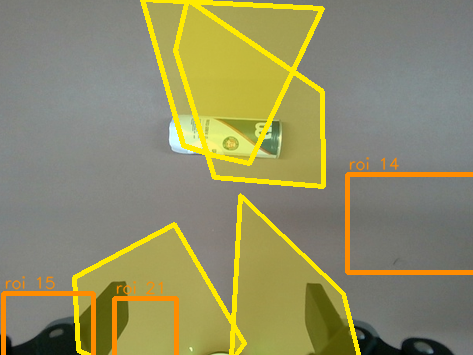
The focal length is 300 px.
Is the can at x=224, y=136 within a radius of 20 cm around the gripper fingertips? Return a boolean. false
